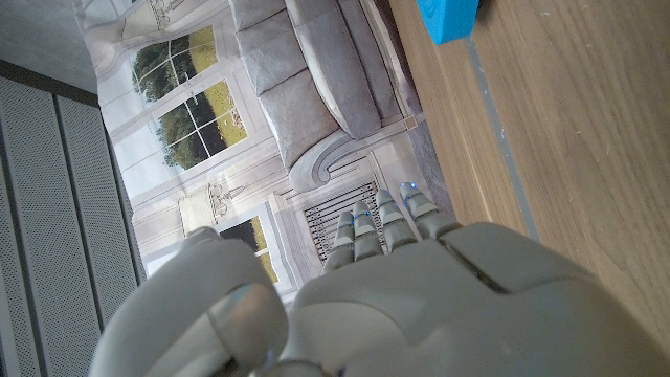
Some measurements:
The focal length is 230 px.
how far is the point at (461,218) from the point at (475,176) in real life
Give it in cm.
14.4 cm

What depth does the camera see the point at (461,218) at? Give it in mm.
471 mm

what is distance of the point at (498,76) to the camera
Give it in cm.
23.7 cm

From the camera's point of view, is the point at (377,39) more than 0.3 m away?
yes

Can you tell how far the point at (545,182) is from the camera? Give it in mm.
212 mm

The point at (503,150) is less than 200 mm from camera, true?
no

